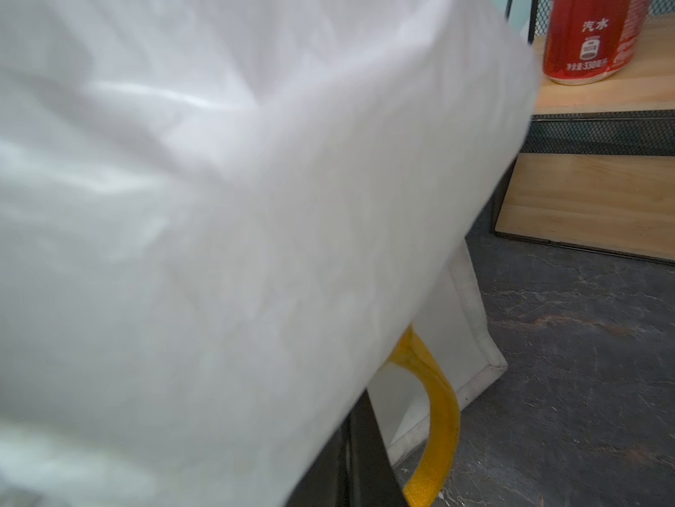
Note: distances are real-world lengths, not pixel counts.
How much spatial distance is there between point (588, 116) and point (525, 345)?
8.15 inches

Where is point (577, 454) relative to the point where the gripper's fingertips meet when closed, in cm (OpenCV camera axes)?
(19.5, 10.7, 13.4)

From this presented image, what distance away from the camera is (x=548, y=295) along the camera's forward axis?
30.7cm

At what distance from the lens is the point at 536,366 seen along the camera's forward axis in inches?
10.80

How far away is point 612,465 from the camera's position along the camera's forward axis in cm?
21.9

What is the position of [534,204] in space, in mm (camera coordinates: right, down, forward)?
(264, -62, 366)

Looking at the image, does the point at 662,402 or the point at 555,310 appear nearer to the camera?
the point at 662,402

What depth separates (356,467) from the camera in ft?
0.21

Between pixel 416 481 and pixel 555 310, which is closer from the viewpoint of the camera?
pixel 416 481

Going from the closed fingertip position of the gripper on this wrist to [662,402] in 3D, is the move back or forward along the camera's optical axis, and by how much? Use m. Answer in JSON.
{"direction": "forward", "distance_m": 0.132}

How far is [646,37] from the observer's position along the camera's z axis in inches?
9.46

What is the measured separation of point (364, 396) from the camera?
8.6cm

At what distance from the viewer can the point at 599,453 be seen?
225mm

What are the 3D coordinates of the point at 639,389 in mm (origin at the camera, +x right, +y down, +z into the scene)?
(261, 110, 237)

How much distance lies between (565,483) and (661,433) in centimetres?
8.5

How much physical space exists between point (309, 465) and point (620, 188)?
1.513 ft

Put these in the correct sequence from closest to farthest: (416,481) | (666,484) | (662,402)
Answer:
(416,481) < (666,484) < (662,402)

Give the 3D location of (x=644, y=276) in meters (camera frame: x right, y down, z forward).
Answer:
(0.321, 0.022, 0.283)

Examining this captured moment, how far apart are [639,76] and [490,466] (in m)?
0.33

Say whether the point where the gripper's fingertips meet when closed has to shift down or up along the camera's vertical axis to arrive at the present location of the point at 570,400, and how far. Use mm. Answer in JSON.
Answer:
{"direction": "down", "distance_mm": 77}

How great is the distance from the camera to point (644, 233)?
29.5 centimetres

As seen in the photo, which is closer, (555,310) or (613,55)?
(613,55)

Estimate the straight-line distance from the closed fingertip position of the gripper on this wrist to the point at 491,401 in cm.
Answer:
24.4

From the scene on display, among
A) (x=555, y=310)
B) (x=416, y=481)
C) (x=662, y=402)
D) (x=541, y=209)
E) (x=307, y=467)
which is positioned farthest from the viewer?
(x=541, y=209)

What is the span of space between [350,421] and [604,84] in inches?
12.70

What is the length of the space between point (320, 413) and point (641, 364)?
328 millimetres

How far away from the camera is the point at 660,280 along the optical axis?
27.6 centimetres
